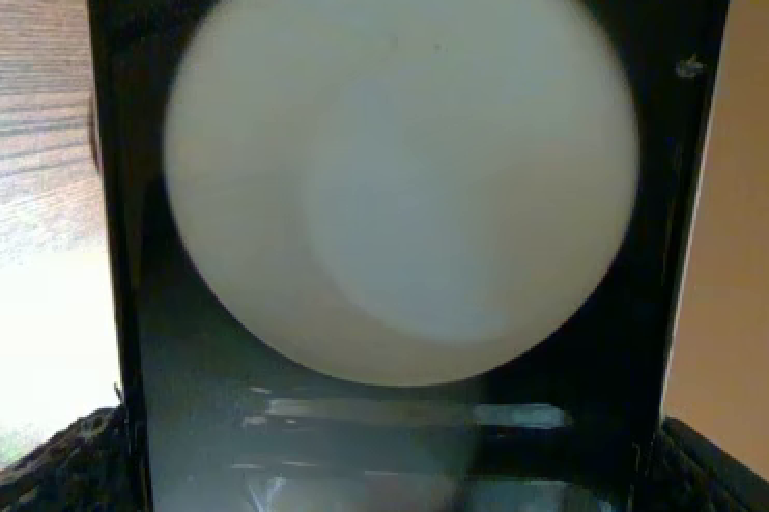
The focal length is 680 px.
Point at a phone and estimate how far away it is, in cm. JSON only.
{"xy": [401, 13], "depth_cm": 7.1}
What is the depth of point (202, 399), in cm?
8.8
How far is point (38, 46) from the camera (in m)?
0.243
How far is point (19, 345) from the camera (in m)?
0.338
